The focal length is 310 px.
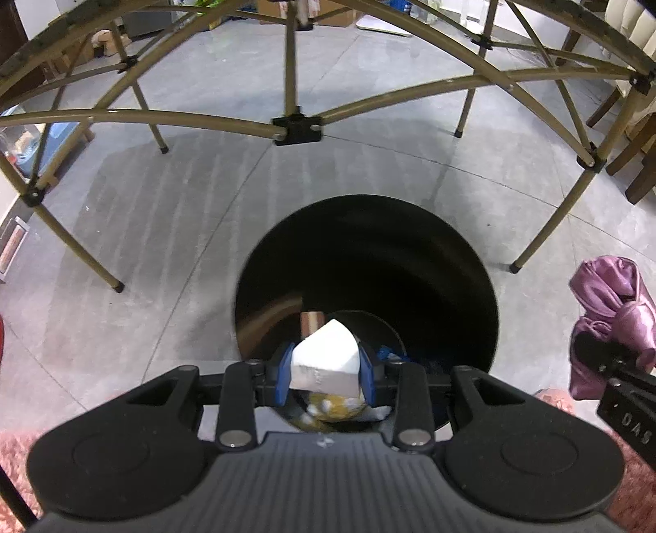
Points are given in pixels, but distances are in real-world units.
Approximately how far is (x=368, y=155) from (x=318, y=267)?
45.2cm

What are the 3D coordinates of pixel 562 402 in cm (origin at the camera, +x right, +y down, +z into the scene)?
(40.2, 21.9, 37.1)

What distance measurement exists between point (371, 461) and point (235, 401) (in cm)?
4.0

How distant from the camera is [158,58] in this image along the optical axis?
18.4 cm

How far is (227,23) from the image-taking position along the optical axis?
4.445 feet

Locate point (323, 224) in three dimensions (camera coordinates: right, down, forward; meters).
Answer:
(-0.003, -0.049, 0.299)

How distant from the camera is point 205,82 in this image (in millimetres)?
942

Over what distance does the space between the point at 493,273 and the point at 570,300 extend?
0.22 meters

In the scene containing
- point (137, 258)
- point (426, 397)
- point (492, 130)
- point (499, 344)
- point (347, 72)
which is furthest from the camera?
point (347, 72)

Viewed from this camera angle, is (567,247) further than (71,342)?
Yes

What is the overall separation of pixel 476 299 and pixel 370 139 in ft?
1.97

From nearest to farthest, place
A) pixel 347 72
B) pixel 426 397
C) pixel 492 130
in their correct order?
pixel 426 397, pixel 492 130, pixel 347 72

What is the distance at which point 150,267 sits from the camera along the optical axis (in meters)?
0.57

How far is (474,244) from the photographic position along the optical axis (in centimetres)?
58.4

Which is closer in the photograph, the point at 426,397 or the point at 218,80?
the point at 426,397

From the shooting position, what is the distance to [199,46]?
1.18 m

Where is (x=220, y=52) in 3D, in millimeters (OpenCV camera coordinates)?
(-495, -1031, 1093)

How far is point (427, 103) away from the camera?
2.705 feet

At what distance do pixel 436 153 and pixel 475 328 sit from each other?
59.4 cm

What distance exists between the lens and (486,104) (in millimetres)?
849

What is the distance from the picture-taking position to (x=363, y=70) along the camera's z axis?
92.9 centimetres

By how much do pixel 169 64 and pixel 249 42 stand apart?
16.37 inches

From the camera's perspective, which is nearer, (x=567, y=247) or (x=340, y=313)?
(x=340, y=313)
